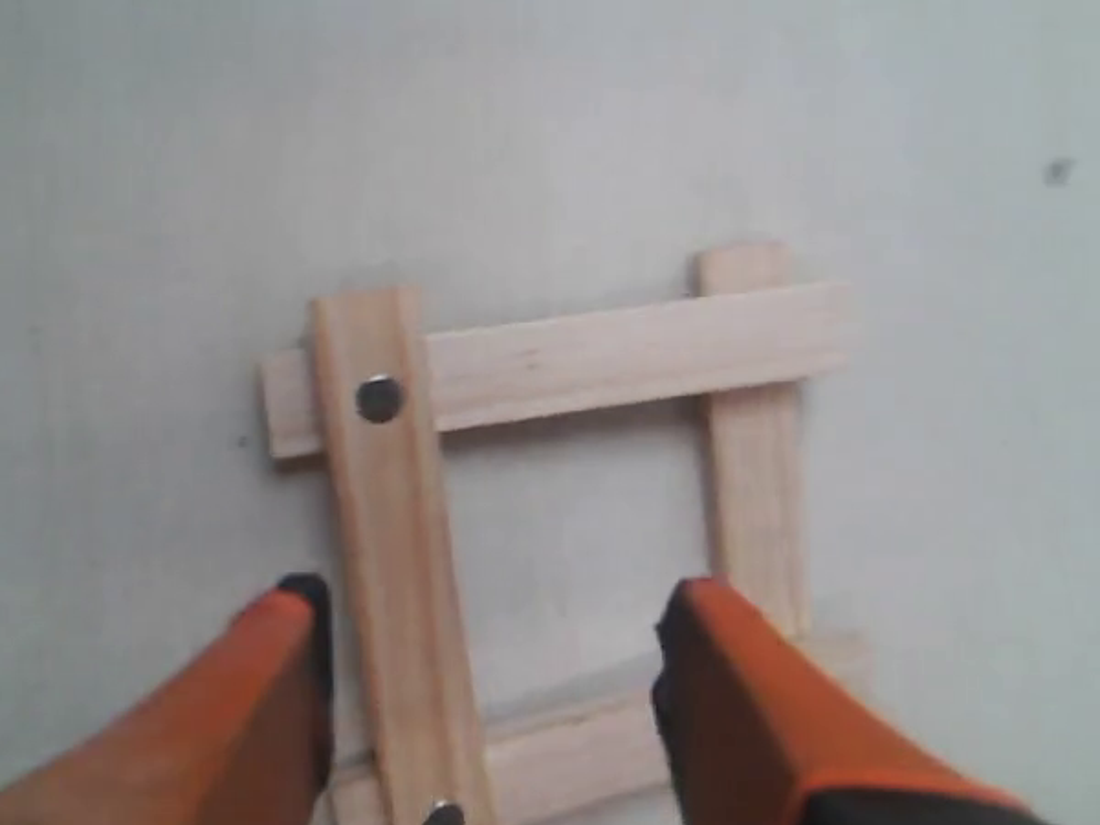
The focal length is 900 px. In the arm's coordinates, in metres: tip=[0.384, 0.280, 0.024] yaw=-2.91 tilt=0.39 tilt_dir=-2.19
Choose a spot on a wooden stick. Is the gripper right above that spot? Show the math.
Wooden stick: at (385, 448)
Going straight down, the gripper lands at: (446, 571)
Gap right in the image ≈ -0.010 m
Gap up in the image ≈ 0.021 m
Image right, in the arm's axes = (cos(yaw), sin(yaw)) = (cos(-2.91), sin(-2.91)) = (-0.973, -0.230)
Image up, in the arm's axes = (-sin(yaw), cos(yaw)) = (0.230, -0.973)
Move = gap right × image right + gap up × image up = -0.010 × (-0.973, -0.230) + 0.021 × (0.230, -0.973) = (0.015, -0.018) m
New position = tip + move = (0.384, 0.280) + (0.015, -0.018) = (0.399, 0.262) m
Length of the move = √(0.015² + (-0.018)²) = 0.023 m
Lined up (within 0.02 m)? 0.023 ≥ 0.02, so no
